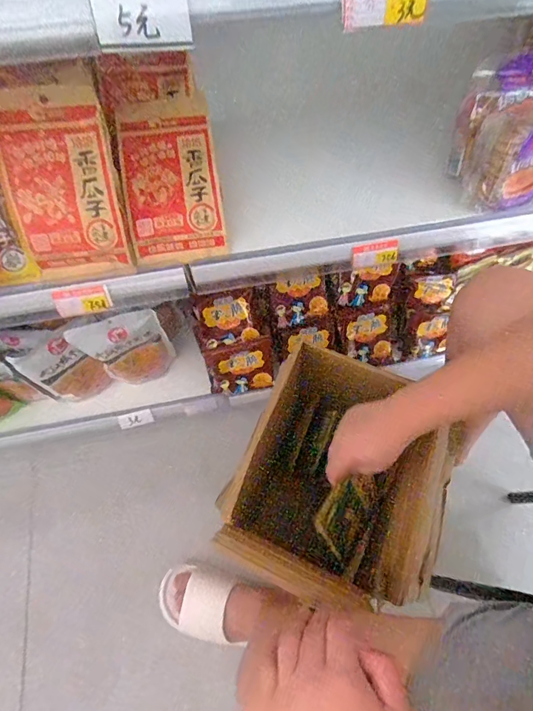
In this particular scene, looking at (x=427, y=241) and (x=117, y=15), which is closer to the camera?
(x=117, y=15)

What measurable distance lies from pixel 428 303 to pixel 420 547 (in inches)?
21.04

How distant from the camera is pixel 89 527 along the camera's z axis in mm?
1100

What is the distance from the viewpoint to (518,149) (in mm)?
531

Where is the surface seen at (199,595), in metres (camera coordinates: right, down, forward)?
(-0.133, 0.488, 0.871)

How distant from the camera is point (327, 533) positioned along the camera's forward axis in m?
0.593

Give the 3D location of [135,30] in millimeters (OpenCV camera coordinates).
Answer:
(-99, -248, 318)

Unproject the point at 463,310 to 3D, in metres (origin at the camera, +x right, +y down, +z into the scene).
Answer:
(0.287, -0.066, 0.584)

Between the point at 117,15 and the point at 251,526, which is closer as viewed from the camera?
the point at 117,15

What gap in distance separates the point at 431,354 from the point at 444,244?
37.5cm

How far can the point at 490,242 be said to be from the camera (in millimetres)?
659

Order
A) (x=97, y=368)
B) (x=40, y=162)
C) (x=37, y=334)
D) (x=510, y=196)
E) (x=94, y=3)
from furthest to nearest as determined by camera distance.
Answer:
(x=97, y=368) → (x=37, y=334) → (x=510, y=196) → (x=40, y=162) → (x=94, y=3)

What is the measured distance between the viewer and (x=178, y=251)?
1.947ft

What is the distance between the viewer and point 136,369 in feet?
3.067

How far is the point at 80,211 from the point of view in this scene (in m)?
0.545

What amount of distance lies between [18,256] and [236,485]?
0.437 m

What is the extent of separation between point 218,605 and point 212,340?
1.753ft

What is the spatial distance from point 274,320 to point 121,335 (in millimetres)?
309

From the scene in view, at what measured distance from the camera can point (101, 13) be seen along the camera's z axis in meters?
0.310

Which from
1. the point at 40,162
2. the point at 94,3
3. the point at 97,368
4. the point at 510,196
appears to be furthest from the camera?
the point at 97,368

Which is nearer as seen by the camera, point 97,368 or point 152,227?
point 152,227

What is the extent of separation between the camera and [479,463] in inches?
38.86

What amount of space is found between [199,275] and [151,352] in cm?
33.3
